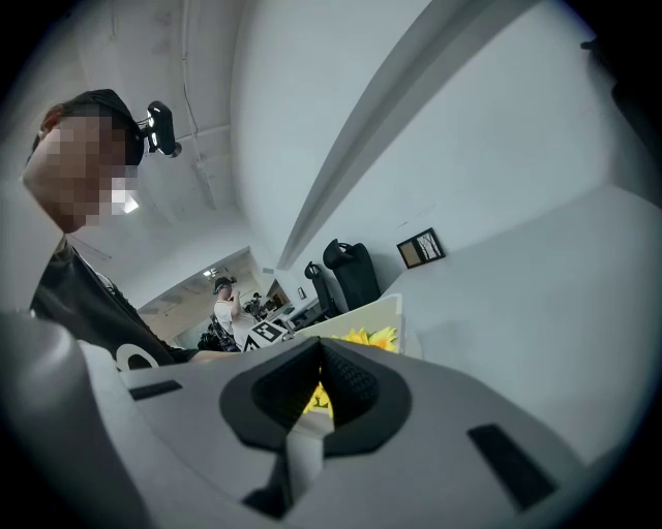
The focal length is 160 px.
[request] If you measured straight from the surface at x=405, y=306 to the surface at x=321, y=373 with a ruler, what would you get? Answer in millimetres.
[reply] 487 mm
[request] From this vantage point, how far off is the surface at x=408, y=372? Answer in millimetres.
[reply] 60 mm
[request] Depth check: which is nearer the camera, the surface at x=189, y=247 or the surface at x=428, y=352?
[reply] The surface at x=428, y=352
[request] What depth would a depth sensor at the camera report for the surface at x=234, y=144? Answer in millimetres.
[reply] 1397 mm
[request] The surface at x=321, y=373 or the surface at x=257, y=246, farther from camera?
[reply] The surface at x=257, y=246
